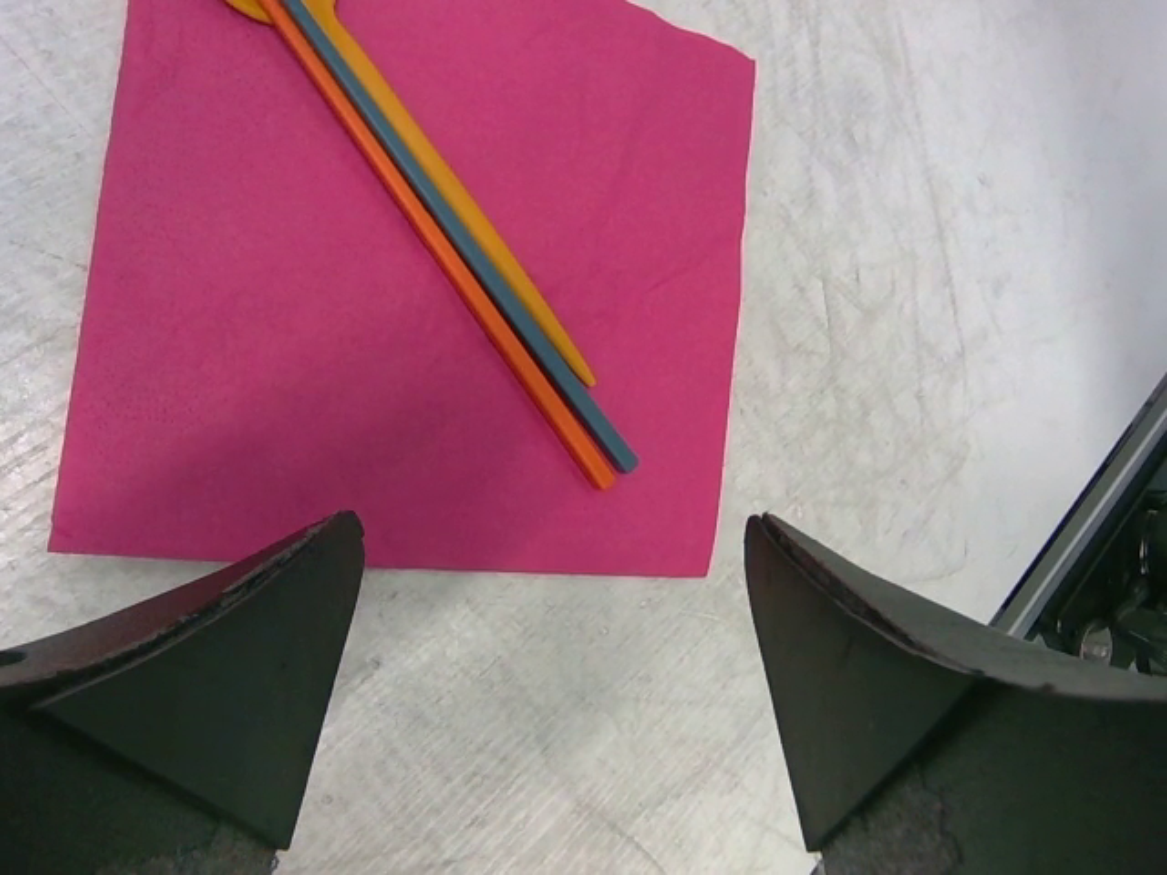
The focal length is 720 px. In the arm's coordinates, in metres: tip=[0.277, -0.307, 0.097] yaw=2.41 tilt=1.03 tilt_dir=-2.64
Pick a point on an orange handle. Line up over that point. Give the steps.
Orange handle: pixel (577, 442)
Where the gripper would land: (443, 513)
Gap right in the picture ≈ 0.043 m
Gap up in the picture ≈ 0.022 m
Picture right, in the arm's axes = (cos(yaw), sin(yaw)) = (cos(2.41), sin(2.41)) = (-0.744, 0.668)
Picture up, in the arm's axes = (-sin(yaw), cos(yaw)) = (-0.668, -0.744)
Move = gap right × picture right + gap up × picture up = 0.043 × (-0.744, 0.668) + 0.022 × (-0.668, -0.744) = (-0.047, 0.012) m
Target = tip + move = (0.277, -0.307) + (-0.047, 0.012) = (0.230, -0.295) m
Length of the move = √((-0.047)² + 0.012²) = 0.049 m
Lined up before moving (within 0.02 m)? 0.049 ≥ 0.02, so no
